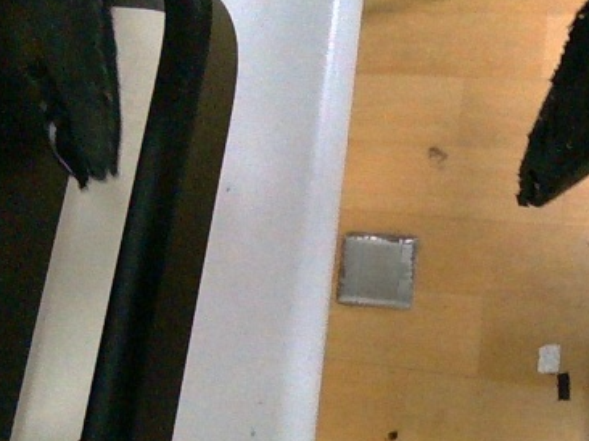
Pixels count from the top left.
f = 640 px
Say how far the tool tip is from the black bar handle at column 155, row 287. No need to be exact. 0.04 m in a straight line.
